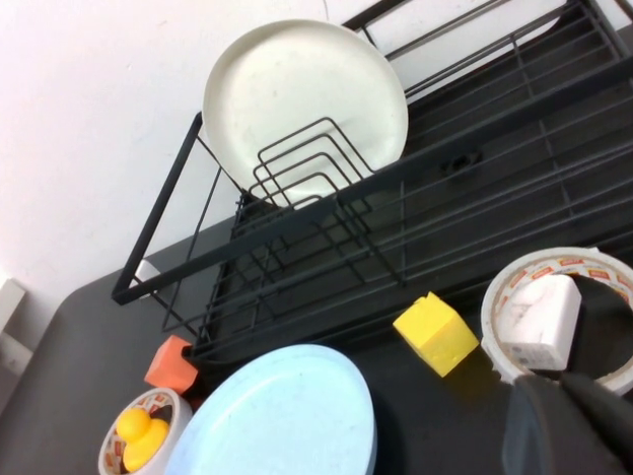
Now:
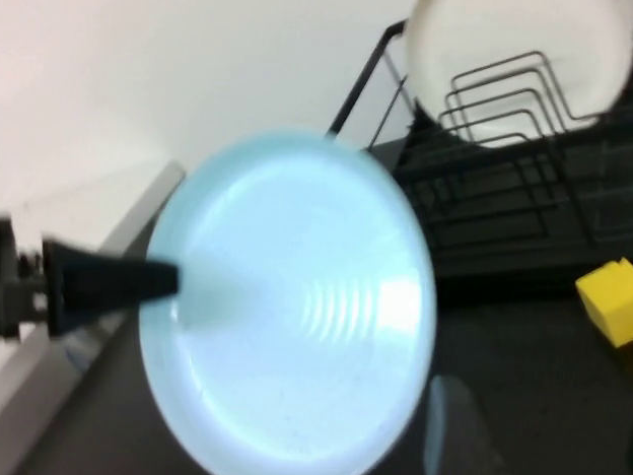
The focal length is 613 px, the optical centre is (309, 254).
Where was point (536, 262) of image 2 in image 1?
[361, 310]
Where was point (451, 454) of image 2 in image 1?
on the gripper
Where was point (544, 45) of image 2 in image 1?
[332, 110]
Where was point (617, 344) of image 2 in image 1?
[442, 373]
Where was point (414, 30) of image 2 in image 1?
[210, 115]
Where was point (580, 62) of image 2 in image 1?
[364, 121]
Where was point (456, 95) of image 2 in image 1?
[264, 167]
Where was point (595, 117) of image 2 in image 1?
[387, 166]
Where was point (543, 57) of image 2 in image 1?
[332, 121]
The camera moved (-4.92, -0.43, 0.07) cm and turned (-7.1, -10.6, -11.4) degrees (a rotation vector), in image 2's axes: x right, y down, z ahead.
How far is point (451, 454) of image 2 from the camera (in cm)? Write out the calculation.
In image 1: it moves with the camera, so can't triangulate
Depth ~ 8.7 cm
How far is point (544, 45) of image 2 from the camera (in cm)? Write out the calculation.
In image 1: (332, 110)
Lens distortion: small
Corrected for the turn = (332, 110) rotated by (7.1, 10.6, 11.4) degrees = (488, 41)
Disparity in x = 488 - 544 = -56 px
Pixels from centre = 488 - 309 = 179 px
Depth = (focal length * move right - pixels from centre * move ahead) / disparity = (613 * (-4.92) - 179 * 0.07) / (-56) = (-3015.96 - 12.53) / (-56) = -3028.49 / (-56) = 54.1 cm
